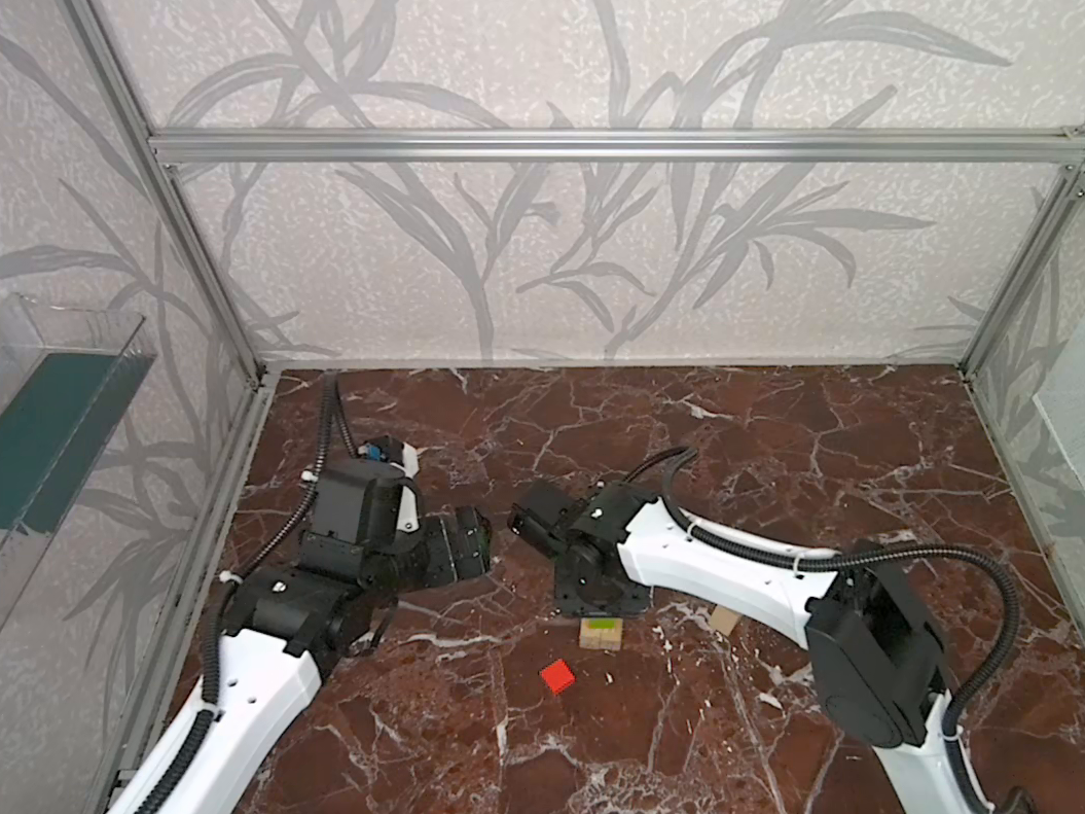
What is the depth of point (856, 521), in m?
1.06
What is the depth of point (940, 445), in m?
1.14
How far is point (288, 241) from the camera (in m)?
1.10
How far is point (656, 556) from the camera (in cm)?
62.6
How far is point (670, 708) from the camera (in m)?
0.89
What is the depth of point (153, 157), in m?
0.96
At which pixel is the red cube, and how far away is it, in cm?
(557, 674), 90.3 cm
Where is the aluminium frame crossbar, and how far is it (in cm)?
(168, 146), 95.5 cm
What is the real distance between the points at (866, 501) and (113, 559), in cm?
99.3
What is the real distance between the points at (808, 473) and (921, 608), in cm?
55.1
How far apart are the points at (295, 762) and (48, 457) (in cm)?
42.6
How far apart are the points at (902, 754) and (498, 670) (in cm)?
48.6
